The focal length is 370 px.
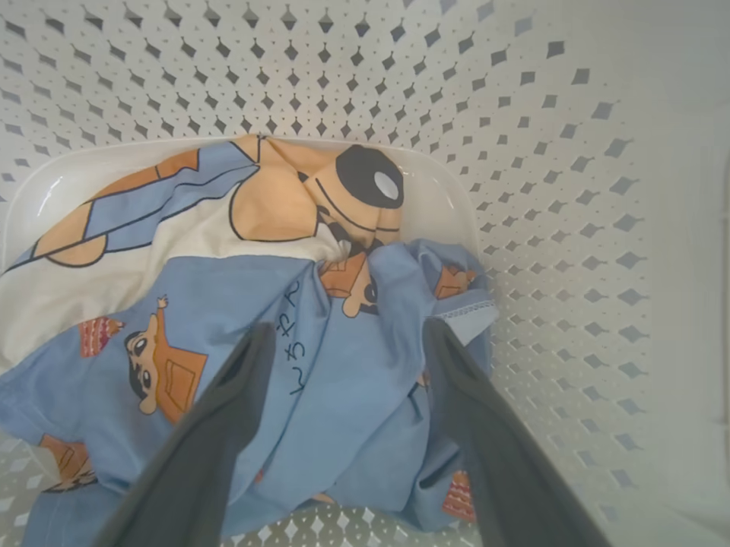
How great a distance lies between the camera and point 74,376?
0.150 metres

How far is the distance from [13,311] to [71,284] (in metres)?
0.024

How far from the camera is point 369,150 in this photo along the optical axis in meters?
0.168

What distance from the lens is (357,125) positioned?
0.166 meters

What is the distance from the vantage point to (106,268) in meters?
0.155

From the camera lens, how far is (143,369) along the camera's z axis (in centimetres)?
14.3

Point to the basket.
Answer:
(557, 229)

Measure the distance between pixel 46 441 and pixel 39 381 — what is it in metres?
0.030

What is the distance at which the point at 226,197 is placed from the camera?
0.500 feet

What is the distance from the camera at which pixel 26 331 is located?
148 millimetres

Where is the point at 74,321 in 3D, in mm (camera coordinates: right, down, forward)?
(-123, 20, 153)

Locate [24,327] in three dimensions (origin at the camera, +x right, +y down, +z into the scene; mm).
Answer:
(-141, 23, 148)

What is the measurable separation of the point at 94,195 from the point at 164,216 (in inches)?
1.42

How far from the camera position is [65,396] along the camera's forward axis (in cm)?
14.9

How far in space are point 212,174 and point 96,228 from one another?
5.4 cm
